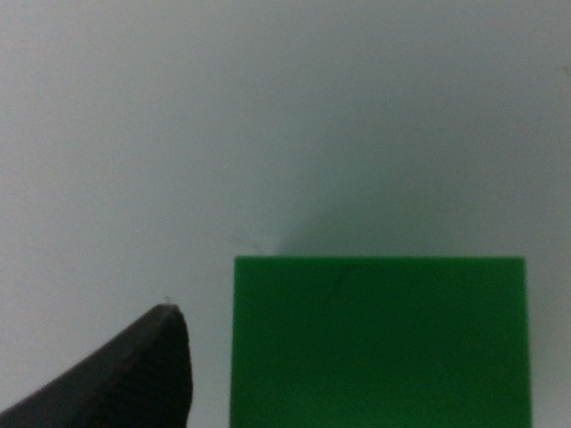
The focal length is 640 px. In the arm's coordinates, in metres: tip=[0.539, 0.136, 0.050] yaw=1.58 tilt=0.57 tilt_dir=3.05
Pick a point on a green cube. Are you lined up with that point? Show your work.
Green cube: at (379, 349)
Going straight down, the gripper lands at: (379, 364)
Error right in the image ≈ -0.001 m
Error up in the image ≈ 0.003 m
Image right, in the arm's axes = (cos(yaw), sin(yaw)) = (cos(1.58), sin(1.58)) = (-0.009, 1.000)
Image up, in the arm's axes = (-sin(yaw), cos(yaw)) = (-1.000, -0.009)
Move = error right × image right + error up × image up = -0.001 × (-0.009, 1.000) + 0.003 × (-1.000, -0.009) = (-0.003, -0.001) m
New position = tip + move = (0.539, 0.136) + (-0.003, -0.001) = (0.536, 0.135) m
Distance to move = √((-0.003)² + (-0.001)²) = 0.003 m
Lined up (within 0.02 m)? 0.003 < 0.02, so yes
